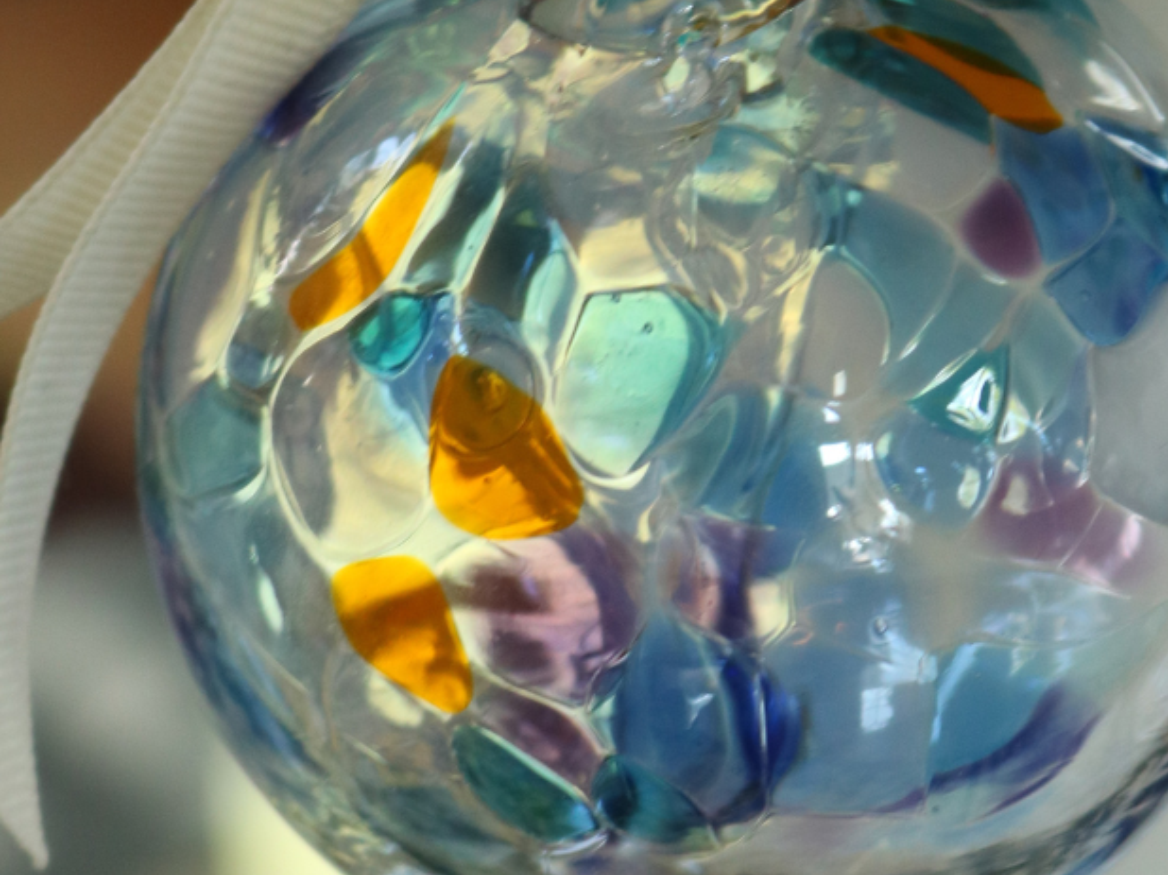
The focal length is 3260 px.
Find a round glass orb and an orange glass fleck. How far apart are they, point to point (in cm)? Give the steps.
Round glass orb: pixel (719, 409), depth ≈ 21.9 cm
Orange glass fleck: pixel (371, 242), depth ≈ 22.6 cm
Difference in the image plane ≈ 2.7 cm
Depth difference = 22.6 − 21.9 = 0.7 cm
Straight-line distance = √(difference in the image plane² + depth difference²) = √(2.7² + 0.7²) = 2.8 cm
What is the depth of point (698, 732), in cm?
22.1
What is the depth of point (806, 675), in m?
0.220
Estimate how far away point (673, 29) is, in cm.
22.3
